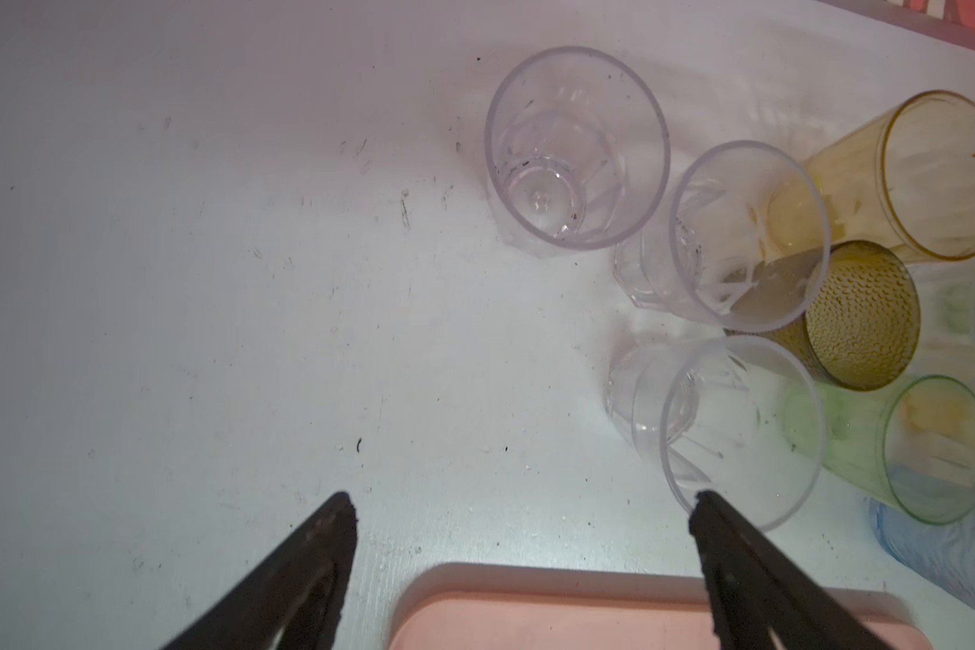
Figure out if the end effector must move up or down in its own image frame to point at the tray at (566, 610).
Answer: To point right at the tray at (566, 610), the image-frame shift for the gripper is down.
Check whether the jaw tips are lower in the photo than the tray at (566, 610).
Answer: No.
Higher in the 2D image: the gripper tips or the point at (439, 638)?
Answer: In the 2D image, the gripper tips appear higher than the point at (439, 638).
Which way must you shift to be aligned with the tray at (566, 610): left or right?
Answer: For alignment with the tray at (566, 610), the direction of travel is right.
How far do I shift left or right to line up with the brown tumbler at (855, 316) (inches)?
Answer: With respect to the gripper tips, the lateral displacement of the brown tumbler at (855, 316) is 6.9 inches to the right.
